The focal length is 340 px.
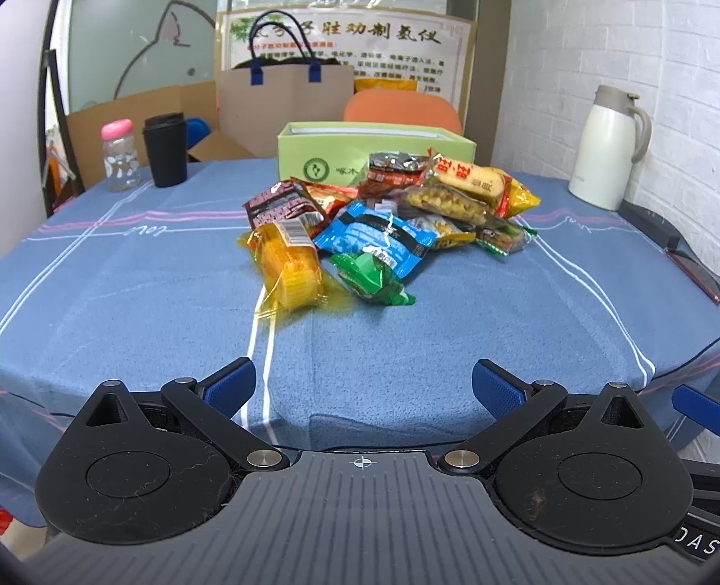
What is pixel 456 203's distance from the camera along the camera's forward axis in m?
0.340

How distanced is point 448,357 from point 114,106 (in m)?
0.823

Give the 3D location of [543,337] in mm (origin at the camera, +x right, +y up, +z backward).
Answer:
(143, -44, -244)

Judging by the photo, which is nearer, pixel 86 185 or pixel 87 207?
pixel 87 207

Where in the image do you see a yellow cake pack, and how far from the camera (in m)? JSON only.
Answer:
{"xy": [288, 266], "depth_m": 0.247}

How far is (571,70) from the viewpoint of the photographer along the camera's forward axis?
0.683m

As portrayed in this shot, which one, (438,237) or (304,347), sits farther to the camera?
(438,237)

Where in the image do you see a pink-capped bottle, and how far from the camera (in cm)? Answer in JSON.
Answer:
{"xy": [119, 155], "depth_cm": 46.3}

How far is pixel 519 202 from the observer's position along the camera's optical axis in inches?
13.87

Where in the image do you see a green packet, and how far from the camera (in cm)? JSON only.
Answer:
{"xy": [371, 279], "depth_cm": 24.9}

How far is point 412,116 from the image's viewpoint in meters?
0.875

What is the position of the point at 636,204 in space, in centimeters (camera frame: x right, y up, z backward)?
(59.3, 17.5, -55.2)

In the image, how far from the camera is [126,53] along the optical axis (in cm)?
88.4

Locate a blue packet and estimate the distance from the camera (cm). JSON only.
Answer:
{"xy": [373, 236], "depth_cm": 31.0}

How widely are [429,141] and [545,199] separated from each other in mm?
269

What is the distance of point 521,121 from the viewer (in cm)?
100.8

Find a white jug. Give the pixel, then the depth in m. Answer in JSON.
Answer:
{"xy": [605, 151], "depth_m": 0.512}

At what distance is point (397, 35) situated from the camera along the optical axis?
0.983 meters

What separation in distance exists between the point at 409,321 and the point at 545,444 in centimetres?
19.5

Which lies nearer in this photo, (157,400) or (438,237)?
(157,400)

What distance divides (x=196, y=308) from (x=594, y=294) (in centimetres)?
38.4

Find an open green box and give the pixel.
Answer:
[371,147]

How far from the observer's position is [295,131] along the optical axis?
0.541 metres
